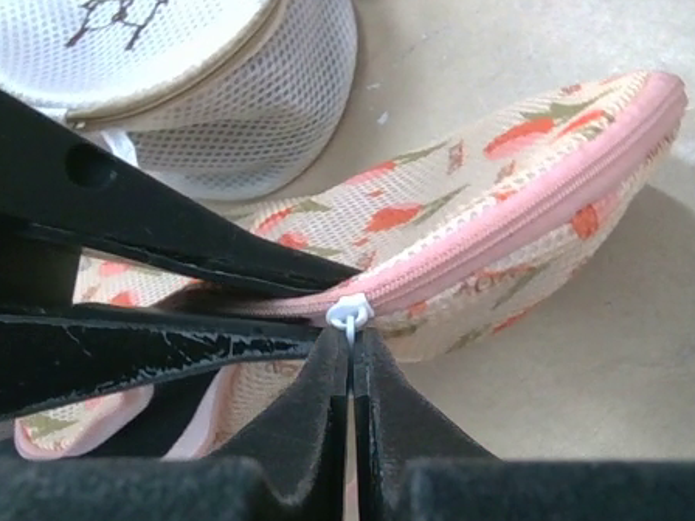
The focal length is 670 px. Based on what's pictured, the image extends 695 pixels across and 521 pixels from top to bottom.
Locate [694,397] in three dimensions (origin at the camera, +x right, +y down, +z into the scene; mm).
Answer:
(126, 50, 239)

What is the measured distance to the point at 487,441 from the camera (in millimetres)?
276

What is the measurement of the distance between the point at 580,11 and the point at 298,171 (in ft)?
0.530

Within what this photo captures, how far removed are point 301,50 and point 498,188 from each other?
0.671ft

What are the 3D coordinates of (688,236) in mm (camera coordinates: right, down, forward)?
(131, -9, 255)

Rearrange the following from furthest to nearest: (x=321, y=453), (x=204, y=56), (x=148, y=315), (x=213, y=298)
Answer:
(x=204, y=56)
(x=213, y=298)
(x=148, y=315)
(x=321, y=453)

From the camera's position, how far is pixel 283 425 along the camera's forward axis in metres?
0.089

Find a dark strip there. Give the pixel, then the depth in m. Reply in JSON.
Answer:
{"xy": [160, 424], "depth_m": 0.160}

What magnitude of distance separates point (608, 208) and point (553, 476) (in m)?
0.133

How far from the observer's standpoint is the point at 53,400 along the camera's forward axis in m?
0.115

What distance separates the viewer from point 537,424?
26.7 cm

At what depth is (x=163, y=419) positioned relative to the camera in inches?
6.30

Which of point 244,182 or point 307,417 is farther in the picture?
point 244,182

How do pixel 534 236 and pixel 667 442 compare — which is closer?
pixel 534 236

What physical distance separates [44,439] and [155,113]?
17.1 centimetres

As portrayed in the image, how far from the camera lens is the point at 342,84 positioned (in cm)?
35.3

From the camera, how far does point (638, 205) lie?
0.880 feet

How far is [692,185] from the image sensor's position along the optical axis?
0.850ft

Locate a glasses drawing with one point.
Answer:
(137, 22)
